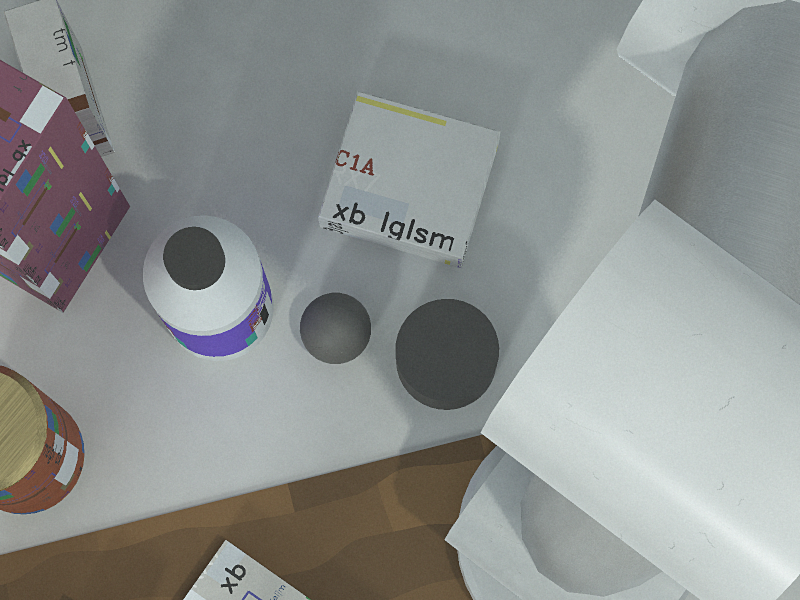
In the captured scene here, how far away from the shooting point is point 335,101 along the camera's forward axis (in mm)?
1142

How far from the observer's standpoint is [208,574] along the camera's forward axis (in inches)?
42.09

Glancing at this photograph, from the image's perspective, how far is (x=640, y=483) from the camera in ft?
2.06

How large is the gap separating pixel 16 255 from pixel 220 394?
173 millimetres

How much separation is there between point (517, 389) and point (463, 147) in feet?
1.60

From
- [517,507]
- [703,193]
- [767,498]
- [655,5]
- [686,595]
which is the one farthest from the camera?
[686,595]

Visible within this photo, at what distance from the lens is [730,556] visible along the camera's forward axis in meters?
0.62

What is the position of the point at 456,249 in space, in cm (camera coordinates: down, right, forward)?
(-2.8, 3.1, 109.6)

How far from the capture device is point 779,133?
2.337 feet

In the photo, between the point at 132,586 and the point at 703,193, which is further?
the point at 132,586

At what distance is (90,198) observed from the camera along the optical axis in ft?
3.44

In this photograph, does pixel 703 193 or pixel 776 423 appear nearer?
pixel 776 423

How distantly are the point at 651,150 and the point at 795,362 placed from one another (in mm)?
521

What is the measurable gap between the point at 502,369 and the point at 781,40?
39.5 centimetres

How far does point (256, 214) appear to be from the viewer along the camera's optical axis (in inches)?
44.44

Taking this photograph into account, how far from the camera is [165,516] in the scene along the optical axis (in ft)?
3.58

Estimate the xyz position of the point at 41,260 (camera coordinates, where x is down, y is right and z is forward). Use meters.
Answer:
(-0.021, -0.186, 1.025)

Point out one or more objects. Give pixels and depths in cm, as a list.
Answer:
- ball [335,328]: 107.5 cm
- box [409,179]: 110.4 cm
